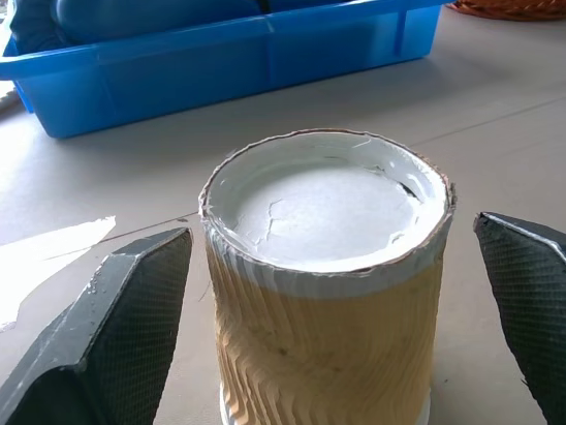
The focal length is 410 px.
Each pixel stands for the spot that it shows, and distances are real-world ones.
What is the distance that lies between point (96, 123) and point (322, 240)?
0.877ft

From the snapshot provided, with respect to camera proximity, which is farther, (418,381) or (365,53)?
(365,53)

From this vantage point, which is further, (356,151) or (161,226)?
(161,226)

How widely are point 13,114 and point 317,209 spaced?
1.150ft

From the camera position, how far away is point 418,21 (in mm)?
352

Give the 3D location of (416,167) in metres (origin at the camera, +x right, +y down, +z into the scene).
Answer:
(0.032, -0.011, 0.096)

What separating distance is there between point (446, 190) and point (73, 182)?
0.758 feet

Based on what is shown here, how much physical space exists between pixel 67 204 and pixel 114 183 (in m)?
0.028

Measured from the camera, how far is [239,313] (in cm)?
8.6

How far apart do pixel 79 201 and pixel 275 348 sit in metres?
0.194

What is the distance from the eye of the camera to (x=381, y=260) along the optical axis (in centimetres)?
7.5

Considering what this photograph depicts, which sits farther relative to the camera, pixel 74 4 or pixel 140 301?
pixel 74 4

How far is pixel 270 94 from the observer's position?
1.094 feet

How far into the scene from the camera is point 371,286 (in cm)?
7.4

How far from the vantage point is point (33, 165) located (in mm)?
270

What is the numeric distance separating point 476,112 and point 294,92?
141 millimetres

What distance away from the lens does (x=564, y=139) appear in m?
0.251

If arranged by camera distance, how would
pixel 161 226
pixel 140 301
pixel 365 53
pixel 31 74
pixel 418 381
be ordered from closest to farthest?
pixel 140 301
pixel 418 381
pixel 161 226
pixel 31 74
pixel 365 53

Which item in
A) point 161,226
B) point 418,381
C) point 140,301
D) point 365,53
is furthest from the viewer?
point 365,53

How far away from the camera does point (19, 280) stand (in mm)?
186

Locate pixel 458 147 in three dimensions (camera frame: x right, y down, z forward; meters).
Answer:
(0.110, -0.041, 0.251)

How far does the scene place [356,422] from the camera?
8.9cm

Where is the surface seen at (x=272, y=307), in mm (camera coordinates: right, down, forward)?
(-2, 18, 78)
